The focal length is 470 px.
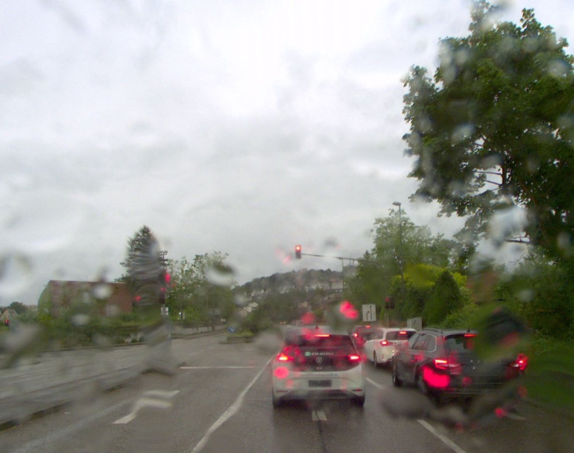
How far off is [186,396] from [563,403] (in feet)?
25.7

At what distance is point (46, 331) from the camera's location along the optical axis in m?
40.8

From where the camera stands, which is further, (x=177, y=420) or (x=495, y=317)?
(x=495, y=317)

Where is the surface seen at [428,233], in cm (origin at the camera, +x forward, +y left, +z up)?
(6039, -1810, -106)

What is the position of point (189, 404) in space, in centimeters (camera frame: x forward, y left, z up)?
(896, 198, -352)

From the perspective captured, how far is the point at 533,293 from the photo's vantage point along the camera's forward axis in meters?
13.9

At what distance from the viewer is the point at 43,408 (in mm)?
8008

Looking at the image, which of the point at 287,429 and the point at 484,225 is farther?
the point at 484,225

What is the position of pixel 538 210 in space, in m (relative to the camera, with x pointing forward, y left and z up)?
(13.17, -6.98, 0.39)

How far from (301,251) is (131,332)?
24.0 meters

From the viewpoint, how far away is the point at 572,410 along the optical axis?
7.77 metres

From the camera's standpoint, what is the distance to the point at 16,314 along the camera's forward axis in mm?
40290

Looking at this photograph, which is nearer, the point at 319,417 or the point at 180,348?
the point at 319,417

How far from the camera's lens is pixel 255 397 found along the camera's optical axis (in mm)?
9558

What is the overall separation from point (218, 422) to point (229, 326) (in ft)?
102

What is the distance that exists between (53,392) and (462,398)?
8.66m

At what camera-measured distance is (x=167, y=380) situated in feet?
42.8

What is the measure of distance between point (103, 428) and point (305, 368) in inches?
136

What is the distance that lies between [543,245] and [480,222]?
357 cm

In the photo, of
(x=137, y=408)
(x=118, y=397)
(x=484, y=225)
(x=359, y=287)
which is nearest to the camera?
(x=137, y=408)

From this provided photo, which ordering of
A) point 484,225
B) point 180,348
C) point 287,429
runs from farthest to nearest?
1. point 180,348
2. point 484,225
3. point 287,429

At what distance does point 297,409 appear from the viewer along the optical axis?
7.91 metres

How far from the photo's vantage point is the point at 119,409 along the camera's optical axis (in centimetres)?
838
